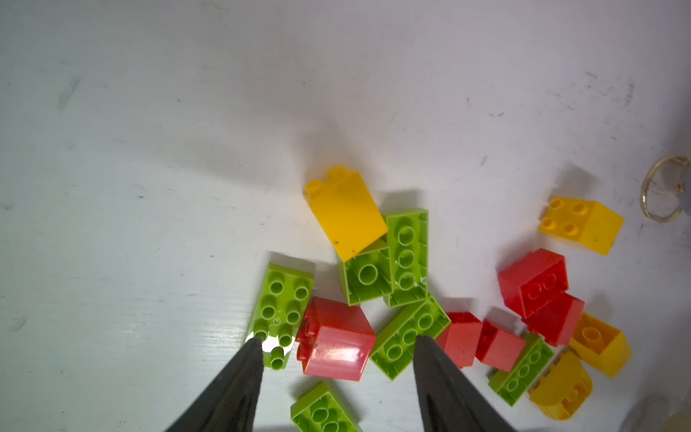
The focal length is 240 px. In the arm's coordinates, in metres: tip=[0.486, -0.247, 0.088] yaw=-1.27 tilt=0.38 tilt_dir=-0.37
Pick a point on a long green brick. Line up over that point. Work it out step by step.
Long green brick: at (286, 287)
Spot straight below the gripper: (312, 274)
Gap right in the image ≈ -0.018 m
Gap up in the image ≈ -0.004 m
Image right, in the arm's axes = (cos(yaw), sin(yaw)) = (cos(-1.27), sin(-1.27)) = (0.296, -0.955)
Image up, in the arm's axes = (-sin(yaw), cos(yaw)) = (0.955, 0.296)
Move = gap right * image right + gap up * image up = -0.018 * (0.296, -0.955) + (-0.004) * (0.955, 0.296) = (-0.009, 0.016) m
Goal = tip + move = (0.486, -0.247) + (-0.009, 0.016) = (0.477, -0.231) m
Distance to move = sqrt((-0.009)^2 + 0.016^2) = 0.018 m
Lined up already (within 0.02 m)? 0.018 < 0.02, so yes
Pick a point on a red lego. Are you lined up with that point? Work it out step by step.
Red lego: at (533, 281)
Spot straight below the gripper: (312, 274)
Gap right in the image ≈ 0.180 m
Gap up in the image ≈ -0.019 m
Image right, in the arm's axes = (cos(yaw), sin(yaw)) = (cos(-1.27), sin(-1.27)) = (0.296, -0.955)
Image up, in the arm's axes = (-sin(yaw), cos(yaw)) = (0.955, 0.296)
Move = gap right * image right + gap up * image up = 0.180 * (0.296, -0.955) + (-0.019) * (0.955, 0.296) = (0.035, -0.178) m
Goal = tip + move = (0.486, -0.247) + (0.035, -0.178) = (0.521, -0.425) m
Distance to move = sqrt(0.035^2 + (-0.178)^2) = 0.181 m
Lined up (within 0.02 m)? 0.181 >= 0.02, so no
